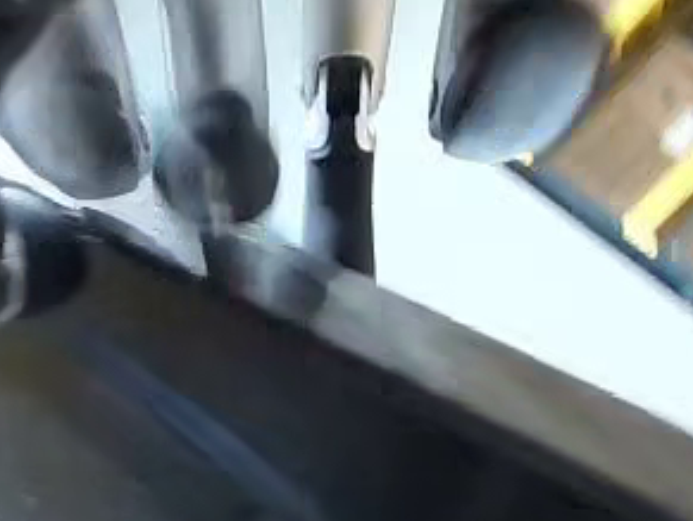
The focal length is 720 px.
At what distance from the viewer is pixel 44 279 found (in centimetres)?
11.4

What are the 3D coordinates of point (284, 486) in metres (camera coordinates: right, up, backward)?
(-0.010, -0.037, -0.118)

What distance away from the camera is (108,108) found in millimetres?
92

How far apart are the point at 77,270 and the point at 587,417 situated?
0.08 meters

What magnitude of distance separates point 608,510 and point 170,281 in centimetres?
7.3

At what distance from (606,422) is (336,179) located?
0.217 feet

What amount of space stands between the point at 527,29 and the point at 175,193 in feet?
0.21

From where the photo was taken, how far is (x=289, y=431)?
11.6cm

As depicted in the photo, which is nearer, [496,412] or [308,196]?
[496,412]

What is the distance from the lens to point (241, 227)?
129 millimetres

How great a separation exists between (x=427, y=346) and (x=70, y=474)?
81 millimetres

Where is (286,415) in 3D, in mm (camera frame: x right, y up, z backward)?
(-10, -25, -115)

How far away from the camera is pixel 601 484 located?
9.9 cm

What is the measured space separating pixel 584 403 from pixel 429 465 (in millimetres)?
25

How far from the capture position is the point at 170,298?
0.12m

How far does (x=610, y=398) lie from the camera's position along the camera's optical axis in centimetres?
11.3

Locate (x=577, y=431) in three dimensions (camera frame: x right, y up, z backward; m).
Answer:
(0.032, -0.024, -0.105)

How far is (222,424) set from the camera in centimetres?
12.0

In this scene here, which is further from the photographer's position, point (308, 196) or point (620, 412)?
point (308, 196)

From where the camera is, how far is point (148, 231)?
124 mm
